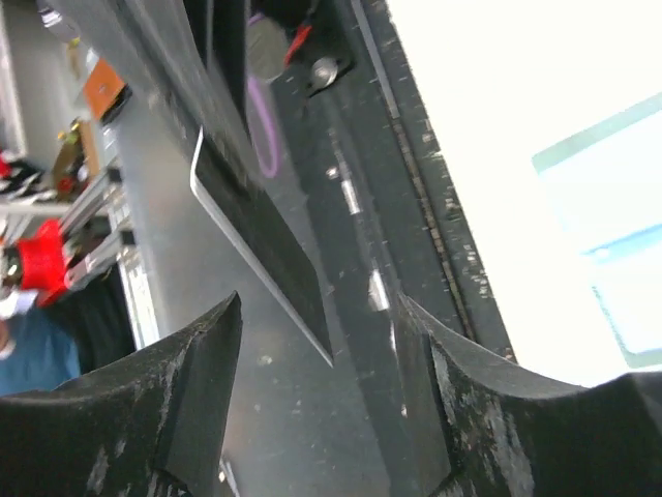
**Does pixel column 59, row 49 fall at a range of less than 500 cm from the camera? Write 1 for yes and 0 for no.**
1

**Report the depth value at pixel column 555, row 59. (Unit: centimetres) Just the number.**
28.3

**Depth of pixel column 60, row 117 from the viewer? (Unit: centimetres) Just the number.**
209.4

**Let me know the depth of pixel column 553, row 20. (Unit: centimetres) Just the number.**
28.3

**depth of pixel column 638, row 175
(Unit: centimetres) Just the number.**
25.7

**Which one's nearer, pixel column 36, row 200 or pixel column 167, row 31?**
pixel column 167, row 31

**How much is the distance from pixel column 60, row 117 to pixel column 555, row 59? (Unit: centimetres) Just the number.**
246.9

